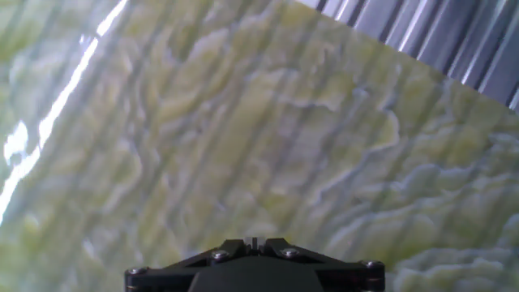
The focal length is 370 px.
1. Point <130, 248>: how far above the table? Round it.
0 cm
